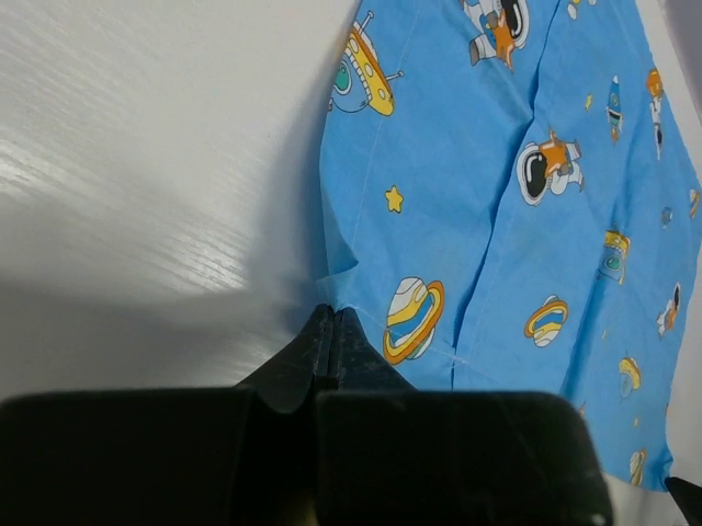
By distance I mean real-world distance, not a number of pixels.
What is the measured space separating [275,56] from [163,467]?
0.502ft

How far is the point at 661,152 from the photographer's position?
40.0 centimetres

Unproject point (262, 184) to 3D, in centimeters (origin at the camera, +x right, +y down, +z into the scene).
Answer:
(-3.2, -3.0, 15.2)

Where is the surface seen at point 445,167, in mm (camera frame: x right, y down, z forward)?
(45, -50, 210)

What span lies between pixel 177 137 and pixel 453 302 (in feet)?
0.49

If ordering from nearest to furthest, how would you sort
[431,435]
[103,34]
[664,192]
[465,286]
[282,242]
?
1. [431,435]
2. [103,34]
3. [282,242]
4. [465,286]
5. [664,192]

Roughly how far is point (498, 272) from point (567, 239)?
8.4 cm

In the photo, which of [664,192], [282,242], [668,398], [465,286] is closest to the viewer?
[282,242]

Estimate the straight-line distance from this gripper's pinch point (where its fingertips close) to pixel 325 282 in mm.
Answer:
21

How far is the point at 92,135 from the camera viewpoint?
0.391ft

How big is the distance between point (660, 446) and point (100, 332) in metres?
0.54

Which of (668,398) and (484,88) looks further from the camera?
(668,398)

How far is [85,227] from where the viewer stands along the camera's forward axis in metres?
0.12

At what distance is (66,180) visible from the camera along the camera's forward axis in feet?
0.38

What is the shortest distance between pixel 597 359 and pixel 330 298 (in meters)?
0.26

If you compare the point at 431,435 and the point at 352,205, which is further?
the point at 352,205

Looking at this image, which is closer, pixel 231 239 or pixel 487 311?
pixel 231 239

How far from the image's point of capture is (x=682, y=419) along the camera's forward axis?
0.50 m

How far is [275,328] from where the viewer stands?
0.518 ft

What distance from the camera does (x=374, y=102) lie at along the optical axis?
0.18 meters

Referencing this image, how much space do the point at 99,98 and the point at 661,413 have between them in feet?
1.81

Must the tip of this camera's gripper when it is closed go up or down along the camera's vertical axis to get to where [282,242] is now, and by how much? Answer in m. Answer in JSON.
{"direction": "up", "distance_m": 0.026}

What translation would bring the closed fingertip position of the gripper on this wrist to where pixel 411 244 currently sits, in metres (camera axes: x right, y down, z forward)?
(0.032, -0.027, 0.049)

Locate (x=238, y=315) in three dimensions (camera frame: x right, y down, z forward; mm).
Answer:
(-40, 16, 149)

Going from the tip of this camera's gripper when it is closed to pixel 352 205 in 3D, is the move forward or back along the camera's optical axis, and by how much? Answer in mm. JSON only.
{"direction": "forward", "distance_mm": 26}

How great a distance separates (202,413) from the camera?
1.32 inches

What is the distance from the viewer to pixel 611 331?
0.34 metres
